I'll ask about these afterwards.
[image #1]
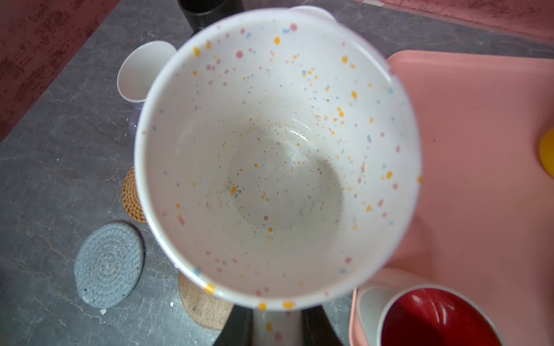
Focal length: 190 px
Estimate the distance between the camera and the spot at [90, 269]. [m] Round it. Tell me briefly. About 0.28 m.
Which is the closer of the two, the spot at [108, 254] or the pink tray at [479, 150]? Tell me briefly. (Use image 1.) That would be the pink tray at [479, 150].
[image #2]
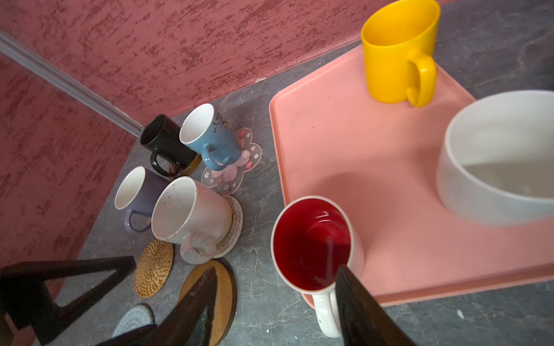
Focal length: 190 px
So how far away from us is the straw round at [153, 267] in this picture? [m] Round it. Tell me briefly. It's about 0.39 m away.
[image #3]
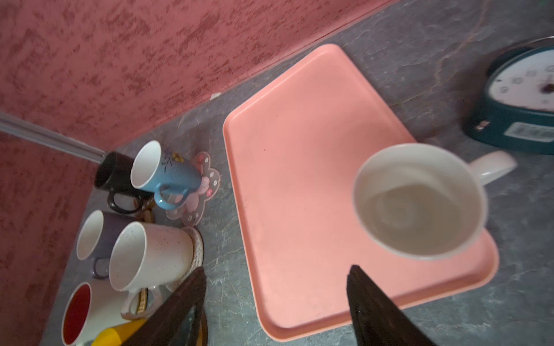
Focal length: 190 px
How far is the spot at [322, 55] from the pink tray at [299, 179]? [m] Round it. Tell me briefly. Approximately 0.23 m.
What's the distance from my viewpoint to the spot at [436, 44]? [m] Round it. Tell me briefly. The depth is 0.28 m.
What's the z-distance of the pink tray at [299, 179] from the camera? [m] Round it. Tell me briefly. About 0.31 m from the camera.
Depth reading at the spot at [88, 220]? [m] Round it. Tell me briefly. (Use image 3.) Estimated at 0.41 m.
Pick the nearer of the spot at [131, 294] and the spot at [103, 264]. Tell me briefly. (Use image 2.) I'd say the spot at [103, 264].
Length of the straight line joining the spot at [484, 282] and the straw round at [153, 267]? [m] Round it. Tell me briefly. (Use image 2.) The distance is about 0.48 m.
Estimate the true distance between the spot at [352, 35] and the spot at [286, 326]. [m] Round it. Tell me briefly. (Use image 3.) My estimate is 0.45 m.
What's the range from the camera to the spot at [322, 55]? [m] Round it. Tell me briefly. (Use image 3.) 0.37 m from the camera.
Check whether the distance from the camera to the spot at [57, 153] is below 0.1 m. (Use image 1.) No
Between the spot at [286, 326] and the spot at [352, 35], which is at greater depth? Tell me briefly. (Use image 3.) The spot at [352, 35] is the more distant one.
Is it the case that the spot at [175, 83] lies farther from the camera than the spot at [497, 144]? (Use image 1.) No
